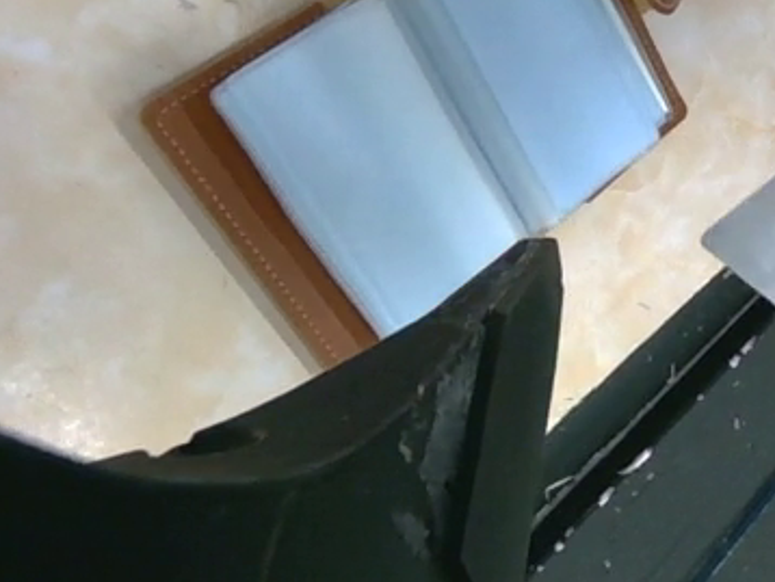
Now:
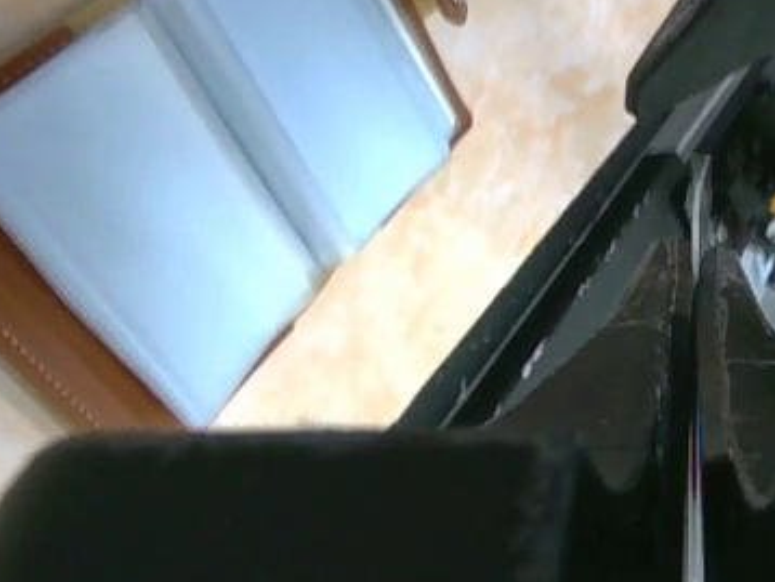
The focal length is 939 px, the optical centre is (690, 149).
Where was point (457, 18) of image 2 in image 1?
[666, 8]
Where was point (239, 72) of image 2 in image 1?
[462, 50]
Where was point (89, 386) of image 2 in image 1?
[323, 313]
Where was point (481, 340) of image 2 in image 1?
[688, 325]
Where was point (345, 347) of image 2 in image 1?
hidden
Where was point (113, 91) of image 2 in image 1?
[353, 60]
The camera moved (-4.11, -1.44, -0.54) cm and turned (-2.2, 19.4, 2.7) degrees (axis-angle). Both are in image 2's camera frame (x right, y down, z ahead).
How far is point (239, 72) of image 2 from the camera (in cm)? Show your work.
Match in image 1: (462, 50)
Lens distortion: small
Corrected for the turn = (462, 50) rotated by (2.2, -19.4, -2.7) degrees = (70, 15)
Parallax in x = 70 − 239 = -169 px
Pixels from centre = 70 − 690 = -620 px
Depth = (focal length × move right − pixels from centre × move ahead) / parallax = (939 × (-4.11) − (-620) × (-0.54)) / (-169) = (-3859.29 − 334.8) / (-169) = -4194.09 / (-169) = 24.8 cm
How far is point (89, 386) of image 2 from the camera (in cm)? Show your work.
Match in image 1: (323, 313)
Lens distortion: too large to triangulate
Depth by eye ≈ 21.7 cm
